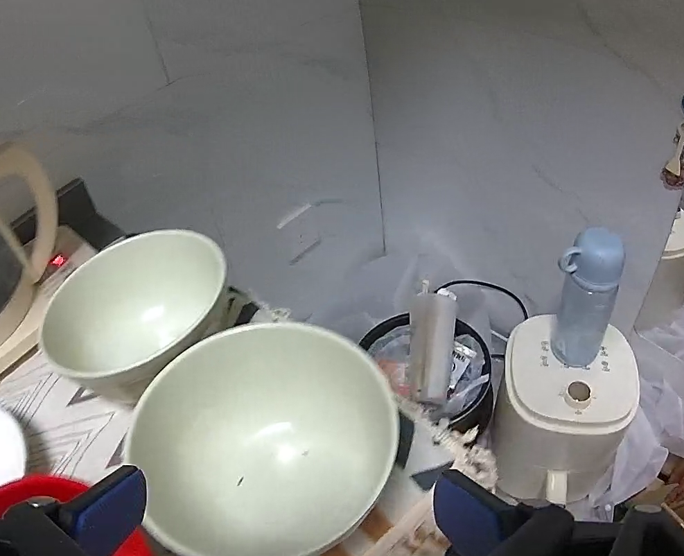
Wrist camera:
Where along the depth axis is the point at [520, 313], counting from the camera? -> About 980 mm
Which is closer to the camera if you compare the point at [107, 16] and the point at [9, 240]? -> The point at [9, 240]
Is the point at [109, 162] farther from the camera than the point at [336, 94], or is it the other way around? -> The point at [336, 94]
